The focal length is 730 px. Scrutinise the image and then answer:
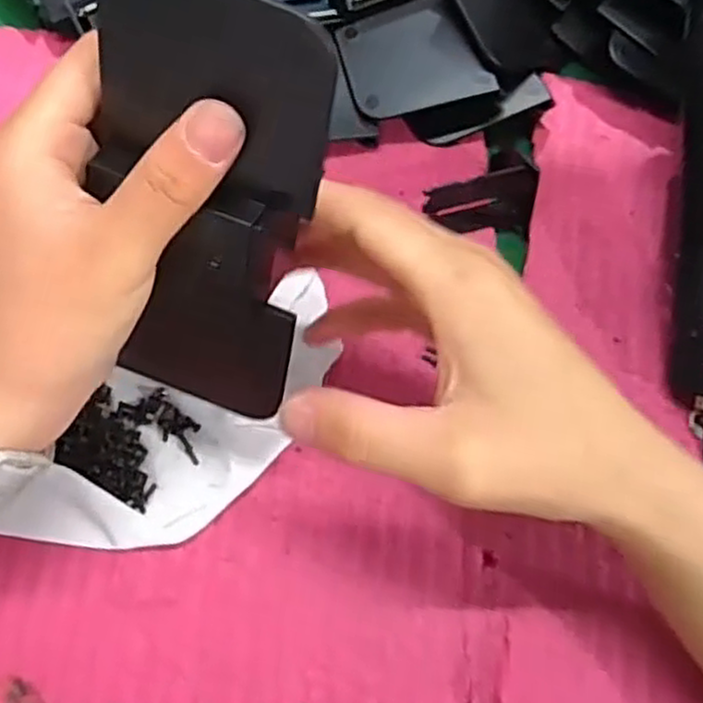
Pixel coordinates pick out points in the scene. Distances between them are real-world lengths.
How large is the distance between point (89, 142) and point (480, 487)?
0.151 m

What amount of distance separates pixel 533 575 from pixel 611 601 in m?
0.032

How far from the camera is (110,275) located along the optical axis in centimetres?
19.9

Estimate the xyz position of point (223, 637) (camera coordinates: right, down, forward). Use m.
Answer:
(-0.052, 0.107, 0.311)

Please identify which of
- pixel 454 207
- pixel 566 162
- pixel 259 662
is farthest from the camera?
pixel 566 162

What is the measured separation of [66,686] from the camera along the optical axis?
0.299 meters

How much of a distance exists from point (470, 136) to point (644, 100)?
4.14 inches

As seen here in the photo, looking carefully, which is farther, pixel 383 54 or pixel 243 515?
pixel 383 54

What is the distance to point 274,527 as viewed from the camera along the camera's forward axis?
1.066 feet

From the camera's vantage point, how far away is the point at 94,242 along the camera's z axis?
0.196 metres

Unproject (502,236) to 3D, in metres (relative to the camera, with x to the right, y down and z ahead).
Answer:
(0.076, -0.062, 0.384)

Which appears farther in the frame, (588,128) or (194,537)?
(588,128)

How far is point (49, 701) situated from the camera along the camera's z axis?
0.975 feet

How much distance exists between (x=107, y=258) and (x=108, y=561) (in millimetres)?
162

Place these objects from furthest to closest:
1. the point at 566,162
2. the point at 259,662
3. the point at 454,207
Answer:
the point at 566,162 > the point at 454,207 > the point at 259,662

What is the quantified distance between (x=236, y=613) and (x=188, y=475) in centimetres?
5.5

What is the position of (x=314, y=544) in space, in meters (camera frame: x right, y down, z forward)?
(-0.017, 0.075, 0.324)

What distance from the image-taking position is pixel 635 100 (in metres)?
0.417

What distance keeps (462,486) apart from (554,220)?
0.215 meters

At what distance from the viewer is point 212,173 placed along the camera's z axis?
19.0cm

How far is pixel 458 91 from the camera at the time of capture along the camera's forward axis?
362 millimetres

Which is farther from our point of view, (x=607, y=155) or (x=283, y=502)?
(x=607, y=155)

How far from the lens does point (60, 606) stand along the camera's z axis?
1.007 feet
